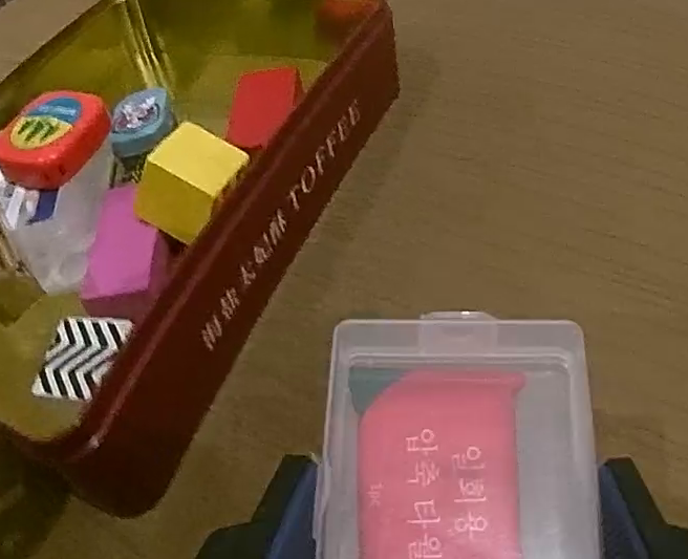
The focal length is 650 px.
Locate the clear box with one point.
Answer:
(460,504)

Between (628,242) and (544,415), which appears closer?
(544,415)

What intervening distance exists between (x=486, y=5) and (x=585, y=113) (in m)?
0.129

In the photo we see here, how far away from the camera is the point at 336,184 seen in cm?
28.5

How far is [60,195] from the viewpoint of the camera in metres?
0.266

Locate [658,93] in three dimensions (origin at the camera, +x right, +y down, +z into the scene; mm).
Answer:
(164, -100, 306)

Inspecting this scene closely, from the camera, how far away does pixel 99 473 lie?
18.6 cm

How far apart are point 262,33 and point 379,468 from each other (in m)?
0.280

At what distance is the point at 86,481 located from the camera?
18.6 centimetres

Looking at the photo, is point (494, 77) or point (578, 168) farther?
point (494, 77)

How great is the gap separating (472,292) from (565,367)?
131mm

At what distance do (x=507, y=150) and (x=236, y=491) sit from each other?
7.59 inches

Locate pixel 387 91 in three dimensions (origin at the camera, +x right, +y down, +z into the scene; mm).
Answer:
(19, -91, 308)

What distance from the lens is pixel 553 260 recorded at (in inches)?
9.68

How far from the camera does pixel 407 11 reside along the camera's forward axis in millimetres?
395

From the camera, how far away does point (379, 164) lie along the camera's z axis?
29.9 cm

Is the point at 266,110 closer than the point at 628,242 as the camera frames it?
No

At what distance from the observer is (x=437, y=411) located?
0.373ft
